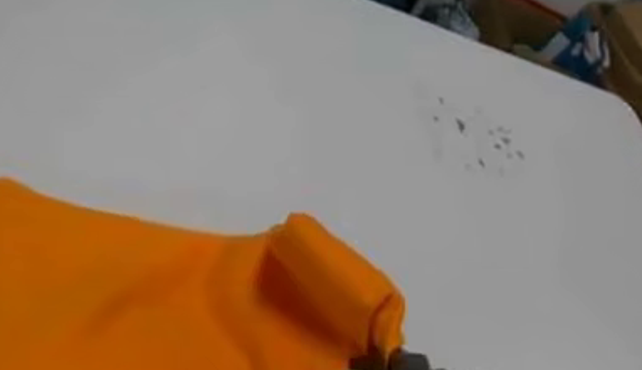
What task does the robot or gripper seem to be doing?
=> It seems to be gripping and folding or moving an orange garment or cloth.
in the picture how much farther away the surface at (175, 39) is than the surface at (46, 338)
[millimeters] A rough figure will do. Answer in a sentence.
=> My estimate is 155 millimetres.
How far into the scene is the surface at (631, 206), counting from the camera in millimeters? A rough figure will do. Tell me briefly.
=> Depth: 560 millimetres.
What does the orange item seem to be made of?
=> It seems to be made of soft fabric.
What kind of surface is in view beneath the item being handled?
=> It is a smooth white tabletop with a rounded corner and some dark marks on it.
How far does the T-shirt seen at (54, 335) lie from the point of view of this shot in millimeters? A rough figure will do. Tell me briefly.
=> Around 256 millimetres.
